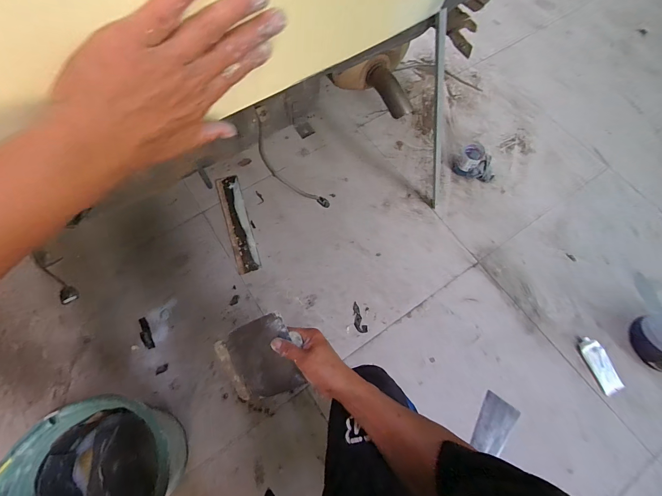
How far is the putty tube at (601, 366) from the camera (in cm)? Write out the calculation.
Opposite edges: (583, 337), (617, 392)
Physical size: about 16.8 cm
Size in pixels = sqrt((617 - 583)^2 + (392 - 337)^2) = 65 px
Focal length: about 320 px
Depth = focal length * physical size / size in pixels = 320 * 16.8 / 65 = 82.7 cm
